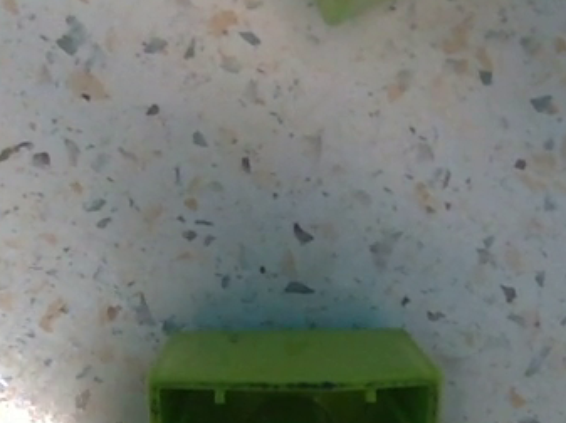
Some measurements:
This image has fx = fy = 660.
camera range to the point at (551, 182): 9.2 cm
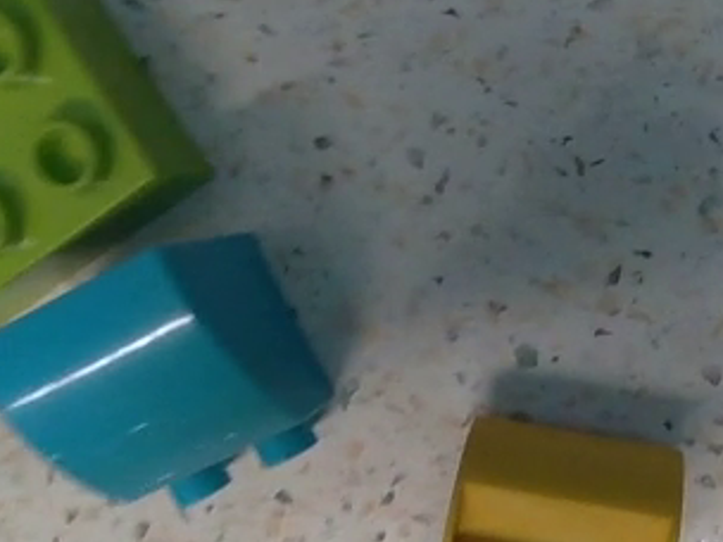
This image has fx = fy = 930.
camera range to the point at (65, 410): 12.7 cm
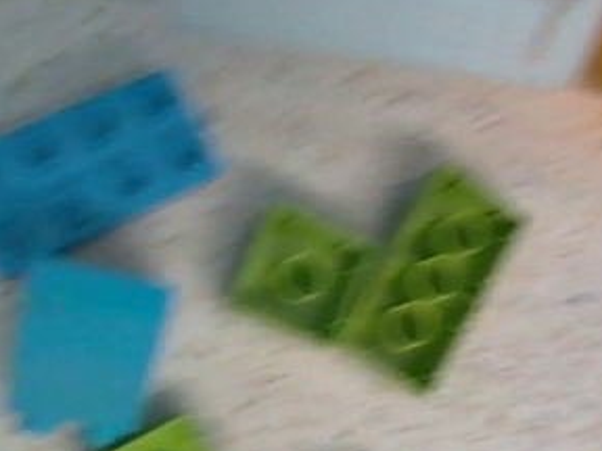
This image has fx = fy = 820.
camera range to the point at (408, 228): 23.4 cm
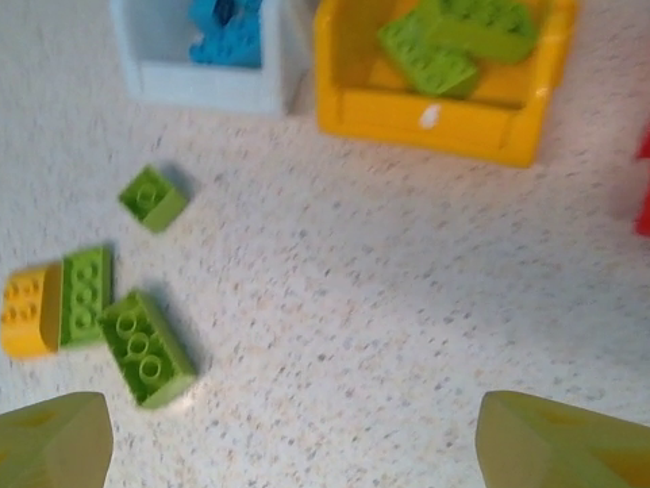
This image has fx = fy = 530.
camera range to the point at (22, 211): 38.2 cm
